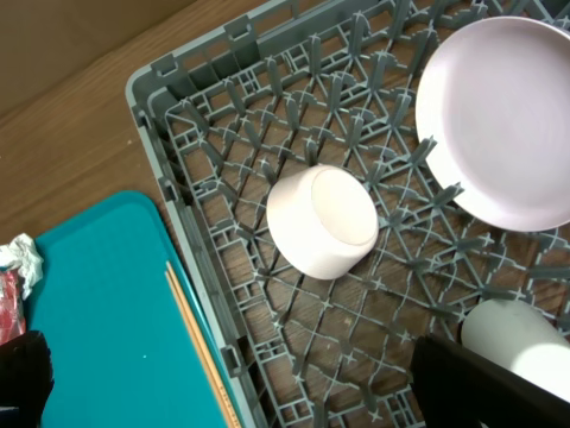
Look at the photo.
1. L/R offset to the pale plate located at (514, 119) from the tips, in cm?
The lateral move that lines the hand up with the pale plate located at (514, 119) is 24.1cm right.
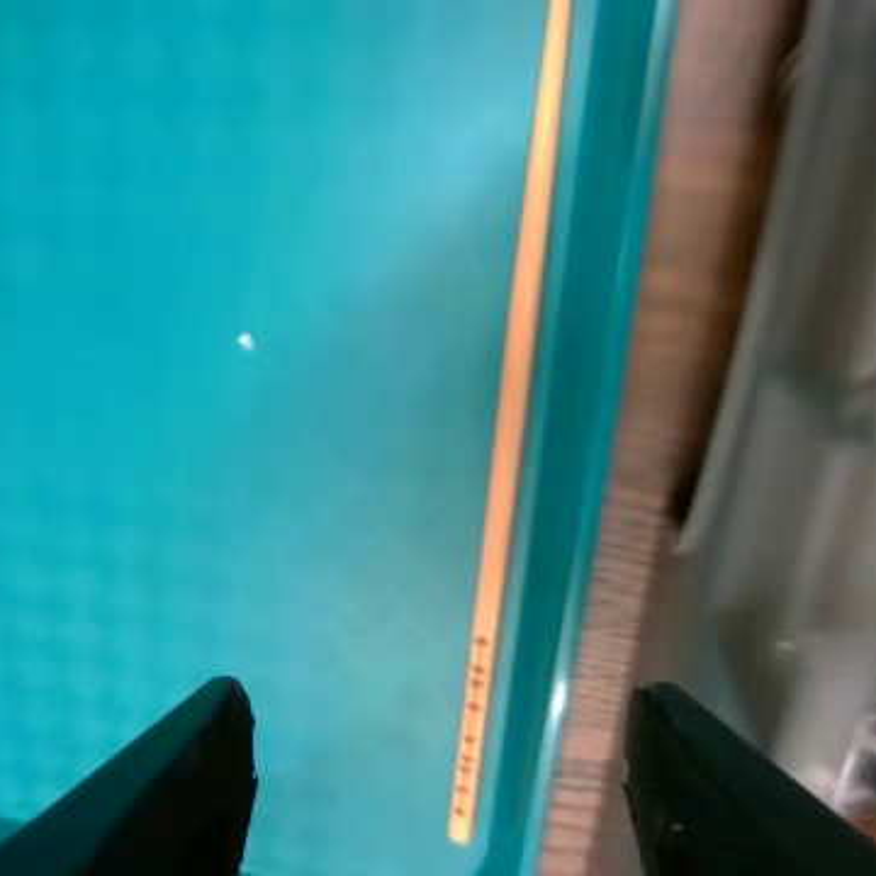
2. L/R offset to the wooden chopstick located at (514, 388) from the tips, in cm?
The lateral move that lines the hand up with the wooden chopstick located at (514, 388) is 1.9cm right.
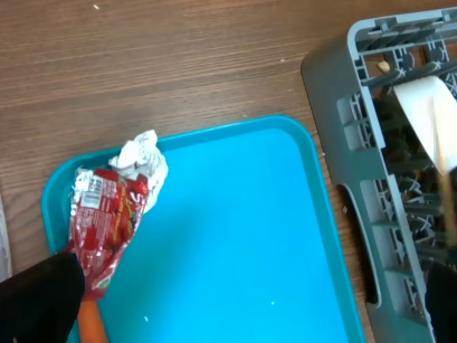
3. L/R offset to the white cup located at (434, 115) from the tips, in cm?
The lateral move that lines the hand up with the white cup located at (434, 115) is 19.3cm right.
